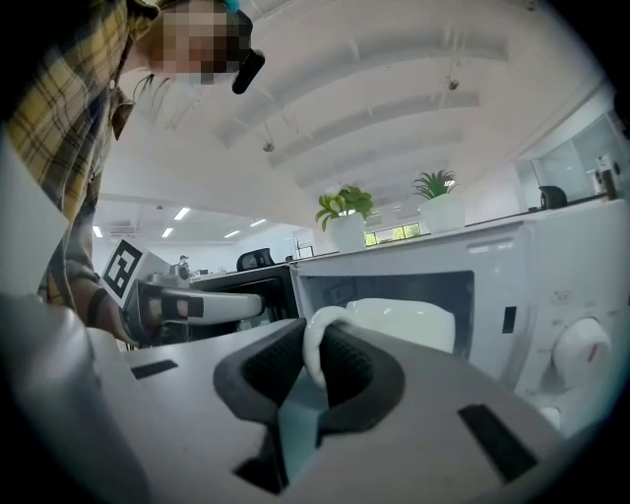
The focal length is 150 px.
How far away from the viewer does the spot at pixel 243,180 sit? Give it in feet. Digits only.
Answer: 9.4
Work out how far the spot at pixel 216,197 is from the camera's viewpoint. Give it in feet. Digits only.
Answer: 7.7
Give me the direct distance from the spot at pixel 292,195 to the spot at pixel 441,248. Give it in feet. Digits only.
Answer: 15.1
Depth to the spot at pixel 292,195, please. Give it in feet. Digits only.
Answer: 14.2
What is the distance between the spot at pixel 243,180 and the spot at pixel 205,176, measured point to point? Give it in feet. Digits only.
Answer: 2.9
How far apart, point to point, are the spot at pixel 216,197 and the spot at pixel 216,192? Give it in feet. Digits only.
Answer: 0.3
Is the spot at pixel 216,192 less than 20 ft out from the lens? True or false?
Answer: True.
